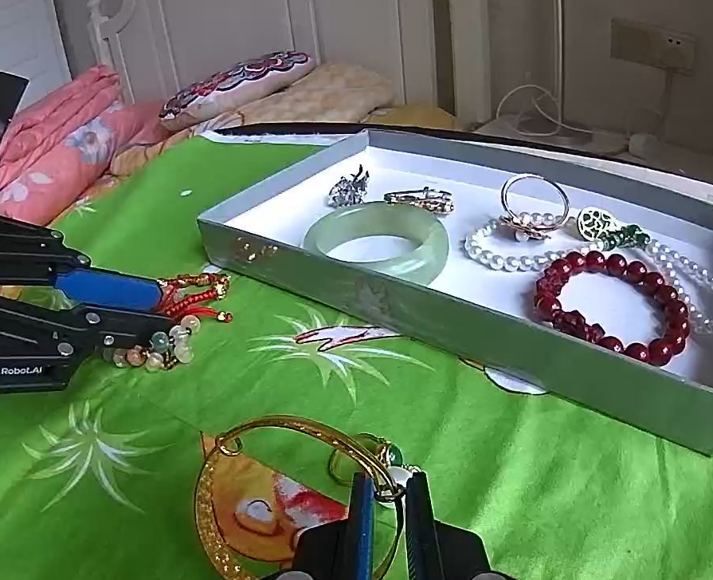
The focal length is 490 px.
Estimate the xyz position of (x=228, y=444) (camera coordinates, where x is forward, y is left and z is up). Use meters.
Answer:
(0.178, 0.050, -0.058)

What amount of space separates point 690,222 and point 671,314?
0.097 m

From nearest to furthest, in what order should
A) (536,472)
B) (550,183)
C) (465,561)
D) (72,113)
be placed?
(465,561) → (536,472) → (550,183) → (72,113)

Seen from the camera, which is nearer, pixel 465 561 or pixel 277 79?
pixel 465 561

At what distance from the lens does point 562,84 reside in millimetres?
895

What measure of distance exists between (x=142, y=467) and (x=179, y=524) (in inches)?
1.37

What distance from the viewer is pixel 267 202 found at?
32.2cm

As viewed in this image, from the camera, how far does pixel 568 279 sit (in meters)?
0.222

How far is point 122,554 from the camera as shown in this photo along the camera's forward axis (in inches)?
5.59

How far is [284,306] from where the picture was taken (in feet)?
0.819

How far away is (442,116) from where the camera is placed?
40.01 inches

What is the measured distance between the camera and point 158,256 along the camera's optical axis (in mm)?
324

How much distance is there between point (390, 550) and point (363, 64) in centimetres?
118.6

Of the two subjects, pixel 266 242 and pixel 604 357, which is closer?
pixel 604 357

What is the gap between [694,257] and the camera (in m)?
0.244

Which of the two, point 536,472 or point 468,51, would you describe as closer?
point 536,472

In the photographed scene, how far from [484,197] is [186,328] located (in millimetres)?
208

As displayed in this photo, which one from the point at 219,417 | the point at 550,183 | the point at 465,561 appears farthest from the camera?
the point at 550,183

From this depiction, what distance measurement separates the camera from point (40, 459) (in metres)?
0.182

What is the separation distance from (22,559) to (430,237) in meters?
0.241

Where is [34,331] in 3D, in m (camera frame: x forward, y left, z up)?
(0.167, 0.130, -0.011)

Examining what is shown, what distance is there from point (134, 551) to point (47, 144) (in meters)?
1.153

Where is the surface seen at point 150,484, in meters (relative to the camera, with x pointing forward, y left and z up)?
(0.167, 0.081, -0.072)
